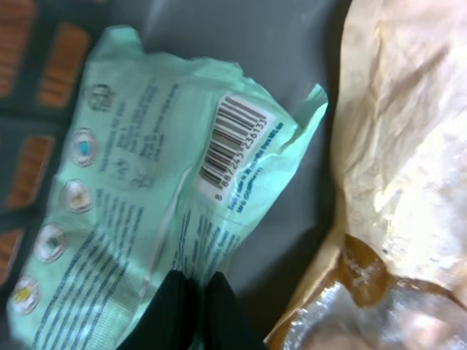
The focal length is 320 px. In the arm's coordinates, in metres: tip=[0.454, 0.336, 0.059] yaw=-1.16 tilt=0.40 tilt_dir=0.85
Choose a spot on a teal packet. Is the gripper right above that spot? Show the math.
Teal packet: pixel (187, 144)
Spot straight below the gripper: (192, 287)
Gap right in the picture ≈ -0.001 m
Gap up in the picture ≈ 0.043 m
Picture right, in the arm's axes = (cos(yaw), sin(yaw)) = (cos(-1.16), sin(-1.16)) = (0.399, -0.917)
Picture up, in the arm's axes = (-sin(yaw), cos(yaw)) = (0.917, 0.399)
Move = gap right × picture right + gap up × picture up = -0.001 × (0.399, -0.917) + 0.043 × (0.917, 0.399) = (0.039, 0.018) m
New position = tip + move = (0.454, 0.336) + (0.039, 0.018) = (0.493, 0.354) m
Length of the move = √(0.039² + 0.018²) = 0.043 m
Lined up (within 0.02 m)? 0.043 ≥ 0.02, so no
